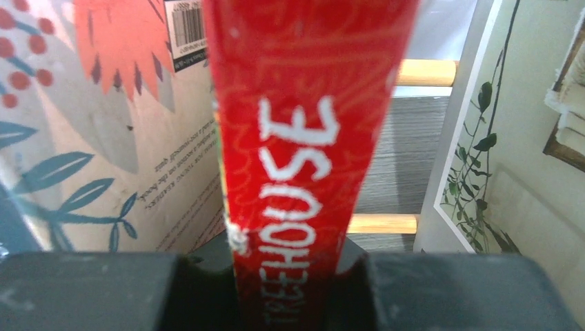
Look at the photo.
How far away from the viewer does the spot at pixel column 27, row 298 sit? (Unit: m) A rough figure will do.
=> around 0.03 m
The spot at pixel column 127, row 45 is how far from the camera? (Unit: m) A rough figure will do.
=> around 0.07 m
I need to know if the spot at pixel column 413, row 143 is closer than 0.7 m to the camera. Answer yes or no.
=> yes
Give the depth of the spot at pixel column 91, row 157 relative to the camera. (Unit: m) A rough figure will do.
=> around 0.07 m
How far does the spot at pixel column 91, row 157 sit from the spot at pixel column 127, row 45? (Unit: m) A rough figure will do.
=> around 0.03 m
